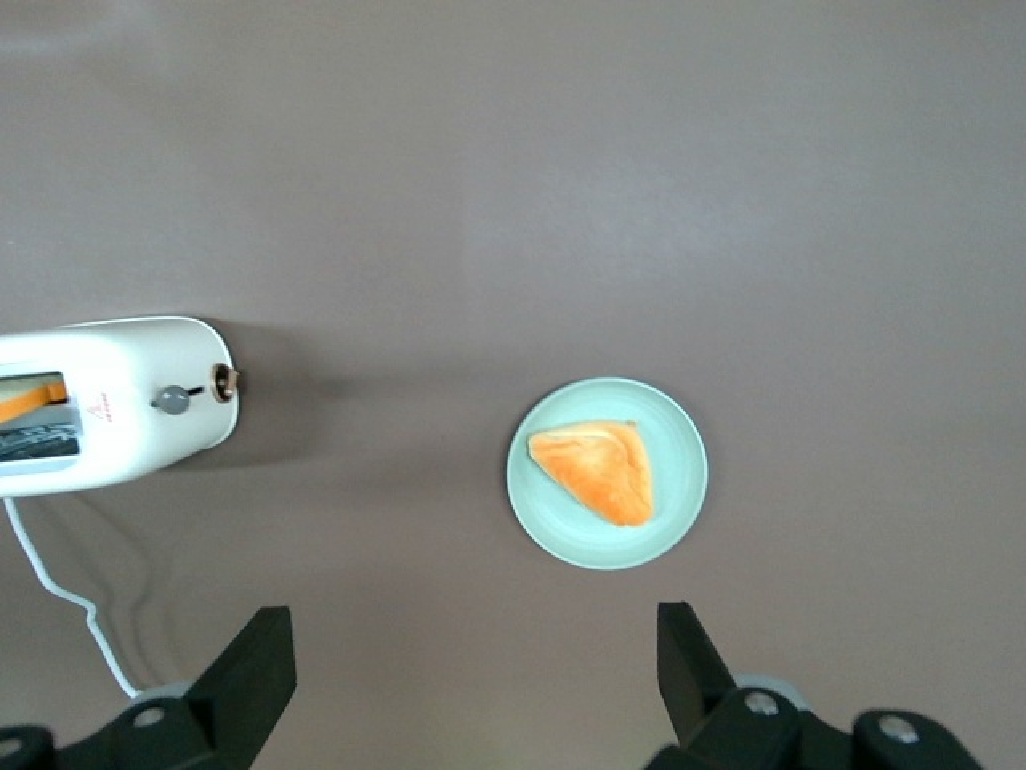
Question: Can you tell whether the green plate is broader than 30 centimeters?
A. No B. Yes
Answer: A

